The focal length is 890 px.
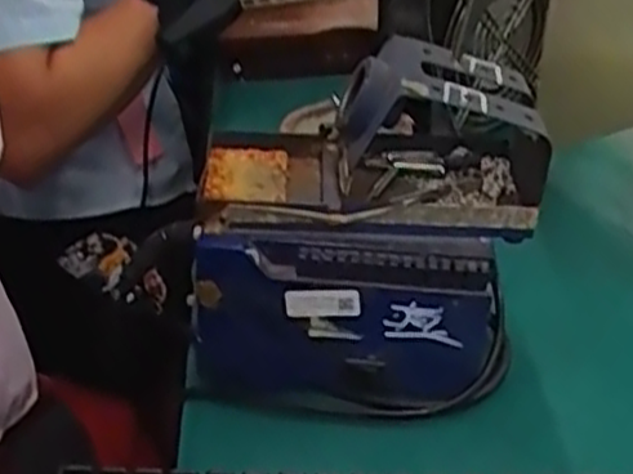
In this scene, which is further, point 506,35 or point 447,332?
point 506,35

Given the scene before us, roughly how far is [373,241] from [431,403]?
89mm

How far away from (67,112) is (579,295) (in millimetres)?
381

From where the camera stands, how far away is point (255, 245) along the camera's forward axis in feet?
1.322

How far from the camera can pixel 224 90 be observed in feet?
2.390

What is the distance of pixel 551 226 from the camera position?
1.758ft

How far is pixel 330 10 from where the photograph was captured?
0.758 meters

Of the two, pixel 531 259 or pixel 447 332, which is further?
pixel 531 259

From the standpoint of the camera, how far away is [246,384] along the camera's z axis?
1.491 feet

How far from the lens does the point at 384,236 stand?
0.406 meters

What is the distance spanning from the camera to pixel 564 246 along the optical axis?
1.710 feet

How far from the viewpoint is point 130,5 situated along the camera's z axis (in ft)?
2.074

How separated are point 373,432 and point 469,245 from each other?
108mm

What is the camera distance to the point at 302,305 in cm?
41.4

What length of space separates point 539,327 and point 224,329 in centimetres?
16.5

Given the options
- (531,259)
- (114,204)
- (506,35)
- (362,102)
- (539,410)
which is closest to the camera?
(362,102)

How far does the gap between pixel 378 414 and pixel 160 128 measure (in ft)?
1.462

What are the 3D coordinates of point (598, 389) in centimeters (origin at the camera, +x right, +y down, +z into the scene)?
(14.2, 7.7, 45.0)

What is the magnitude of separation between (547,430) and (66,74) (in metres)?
0.388

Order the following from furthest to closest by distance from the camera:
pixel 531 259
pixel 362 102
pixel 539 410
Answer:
pixel 531 259 > pixel 539 410 > pixel 362 102

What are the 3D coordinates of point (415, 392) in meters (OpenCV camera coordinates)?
(0.048, 0.076, 0.434)

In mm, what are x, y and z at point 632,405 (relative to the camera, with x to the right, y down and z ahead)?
(158, 84, 449)

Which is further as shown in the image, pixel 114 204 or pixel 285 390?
pixel 114 204
